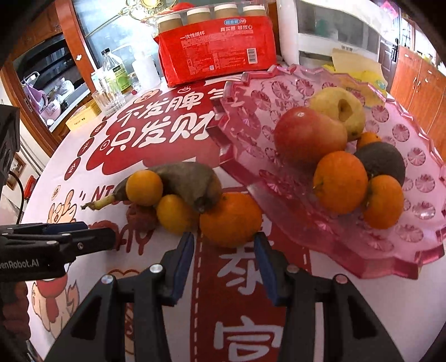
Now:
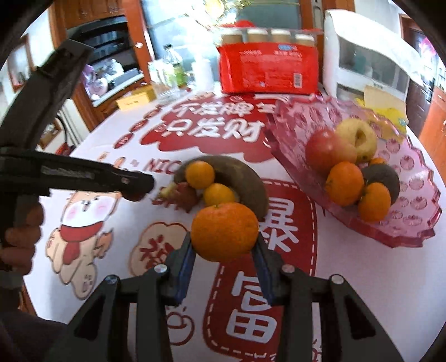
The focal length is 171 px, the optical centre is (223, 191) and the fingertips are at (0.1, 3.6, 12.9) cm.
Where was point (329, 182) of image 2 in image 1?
[319, 185]
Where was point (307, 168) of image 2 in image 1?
[281, 164]
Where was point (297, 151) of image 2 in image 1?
[263, 142]
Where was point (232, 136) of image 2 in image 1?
[179, 137]
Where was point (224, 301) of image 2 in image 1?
[208, 354]
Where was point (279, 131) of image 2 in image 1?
[233, 121]
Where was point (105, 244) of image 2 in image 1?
[74, 299]
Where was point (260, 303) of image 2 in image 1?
[249, 352]
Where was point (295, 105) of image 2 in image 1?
[251, 83]
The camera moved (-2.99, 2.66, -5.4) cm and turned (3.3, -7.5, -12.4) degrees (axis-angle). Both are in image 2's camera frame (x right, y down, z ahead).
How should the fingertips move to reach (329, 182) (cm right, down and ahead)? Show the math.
Match in image 1: (319, 185)
Lens distortion: too large to triangulate
Depth by eye: about 14.8 cm
Right of the camera: about 10.7 cm
Down from the camera: about -1.0 cm
Offset = (right, down, depth) - fingertips = (10.7, -1.0, 14.8) - (0.1, 3.6, 12.9) = (10.6, -4.6, 1.9) cm
Between the fingers? no
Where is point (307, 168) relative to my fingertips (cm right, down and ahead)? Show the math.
Match in image 1: (281, 164)
Lens distortion: too large to triangulate
Depth by eye: about 19.0 cm
Right of the camera: about 10.3 cm
Down from the camera: about -2.9 cm
Offset = (right, down, depth) - fingertips = (10.3, -2.9, 19.0) - (0.1, 3.6, 12.9) = (10.2, -6.5, 6.1) cm
Between the fingers? no
